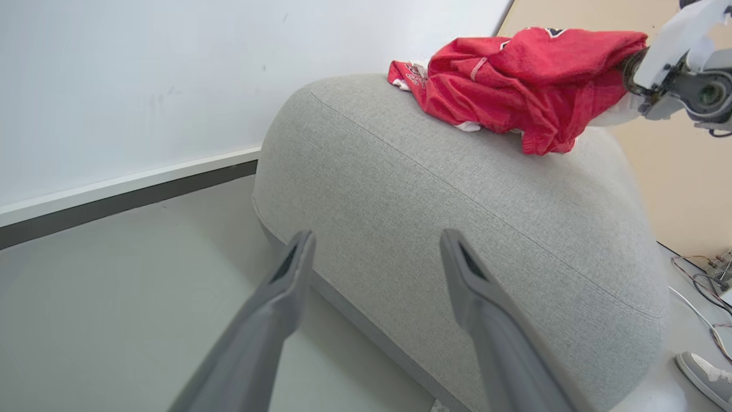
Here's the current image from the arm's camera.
Query: what depth is the grey seat at pixel (459, 213) at
Result: Approximately 32.8 cm.
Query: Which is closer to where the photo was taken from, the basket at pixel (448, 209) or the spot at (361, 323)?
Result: I don't see the basket anywhere in the frame.
